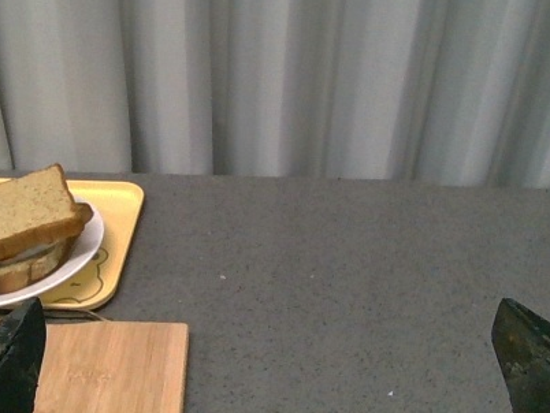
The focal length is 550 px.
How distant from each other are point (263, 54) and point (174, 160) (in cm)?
18.5

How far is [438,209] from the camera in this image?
26.97 inches

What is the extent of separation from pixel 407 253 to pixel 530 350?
0.519 m

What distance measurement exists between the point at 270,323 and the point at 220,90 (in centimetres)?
33.8

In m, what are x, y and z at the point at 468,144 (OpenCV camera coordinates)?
(0.247, -0.081, 0.729)

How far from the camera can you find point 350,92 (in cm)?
70.6

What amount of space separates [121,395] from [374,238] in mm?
335

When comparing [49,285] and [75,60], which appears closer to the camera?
[49,285]

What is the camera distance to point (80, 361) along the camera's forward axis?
425mm

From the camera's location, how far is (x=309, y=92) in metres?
0.711

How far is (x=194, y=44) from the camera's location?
639mm

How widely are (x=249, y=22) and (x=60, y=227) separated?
13.43 inches

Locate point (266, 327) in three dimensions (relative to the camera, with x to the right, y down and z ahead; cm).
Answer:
(-0.9, 10.8, 49.3)

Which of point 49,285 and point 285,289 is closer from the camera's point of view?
point 49,285

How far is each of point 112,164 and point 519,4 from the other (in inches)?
20.75

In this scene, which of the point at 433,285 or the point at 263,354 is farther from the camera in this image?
the point at 433,285

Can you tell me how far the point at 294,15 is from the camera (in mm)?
631

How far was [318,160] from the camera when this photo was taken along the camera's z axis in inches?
30.62

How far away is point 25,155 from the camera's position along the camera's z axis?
714 millimetres

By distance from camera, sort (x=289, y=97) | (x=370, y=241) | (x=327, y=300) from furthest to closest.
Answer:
(x=289, y=97) → (x=370, y=241) → (x=327, y=300)

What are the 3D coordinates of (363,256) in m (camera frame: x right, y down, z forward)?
(0.092, 0.052, 0.593)

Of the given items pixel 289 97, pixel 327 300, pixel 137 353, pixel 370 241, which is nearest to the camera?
pixel 137 353

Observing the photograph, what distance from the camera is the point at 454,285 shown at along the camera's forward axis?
56.4 centimetres
